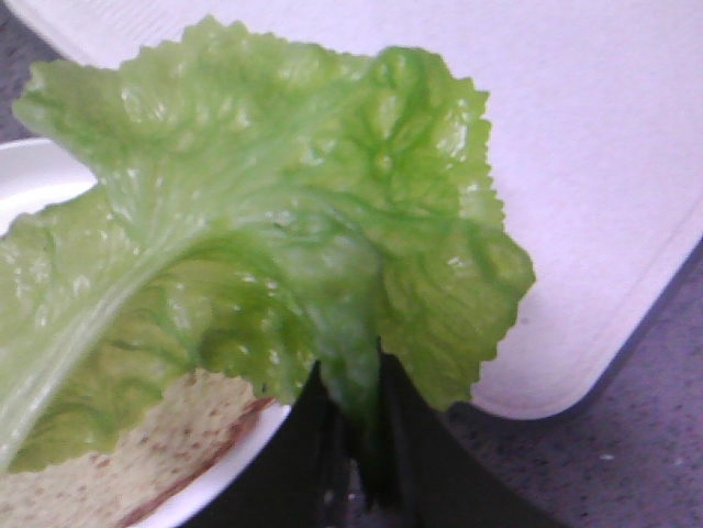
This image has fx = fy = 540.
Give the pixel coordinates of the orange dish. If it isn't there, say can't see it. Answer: can't see it
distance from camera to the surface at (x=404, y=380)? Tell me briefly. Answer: Looks like 102mm.
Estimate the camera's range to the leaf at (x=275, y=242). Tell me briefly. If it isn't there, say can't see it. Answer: That's 112mm.
